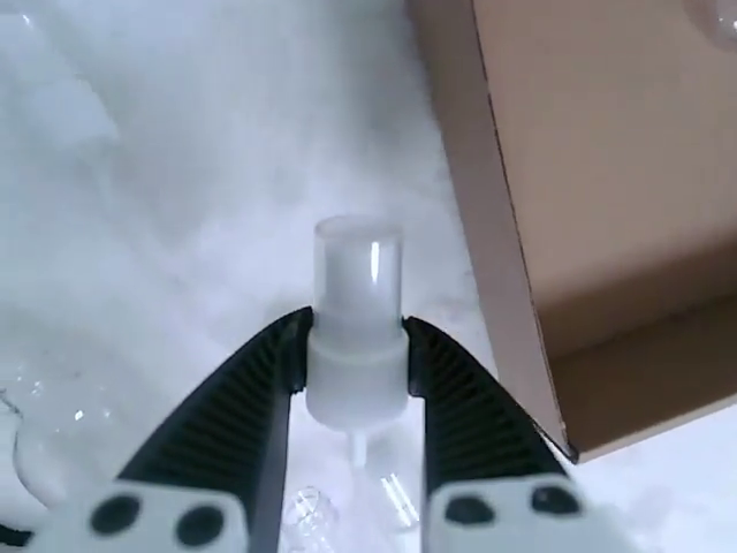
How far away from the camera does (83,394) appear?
19.6 cm

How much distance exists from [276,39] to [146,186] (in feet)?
0.22

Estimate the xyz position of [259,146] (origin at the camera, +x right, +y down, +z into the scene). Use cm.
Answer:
(-4.2, -4.6, 18.3)

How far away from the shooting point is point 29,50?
0.540 feet

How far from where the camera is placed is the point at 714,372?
0.20 metres

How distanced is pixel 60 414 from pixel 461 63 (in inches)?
7.46

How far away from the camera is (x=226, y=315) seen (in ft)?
0.65

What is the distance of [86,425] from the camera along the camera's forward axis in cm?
19.8

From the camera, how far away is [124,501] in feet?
0.26

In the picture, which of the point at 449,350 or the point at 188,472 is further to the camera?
the point at 449,350

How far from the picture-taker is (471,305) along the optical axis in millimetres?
216

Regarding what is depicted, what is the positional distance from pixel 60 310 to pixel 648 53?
0.798ft

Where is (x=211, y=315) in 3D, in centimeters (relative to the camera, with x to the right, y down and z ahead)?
(-6.4, 1.5, 19.7)

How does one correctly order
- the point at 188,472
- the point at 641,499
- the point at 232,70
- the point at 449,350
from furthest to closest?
1. the point at 641,499
2. the point at 232,70
3. the point at 449,350
4. the point at 188,472

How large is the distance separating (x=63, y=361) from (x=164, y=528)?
0.15 m

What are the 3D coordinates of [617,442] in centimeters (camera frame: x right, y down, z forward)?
(8.2, 5.7, 18.0)

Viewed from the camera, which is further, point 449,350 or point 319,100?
point 319,100

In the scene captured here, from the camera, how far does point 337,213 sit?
0.20m

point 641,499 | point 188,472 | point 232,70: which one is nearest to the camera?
point 188,472

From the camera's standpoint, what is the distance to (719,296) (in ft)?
0.78

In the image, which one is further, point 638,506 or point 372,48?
point 638,506

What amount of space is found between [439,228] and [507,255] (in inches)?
1.66
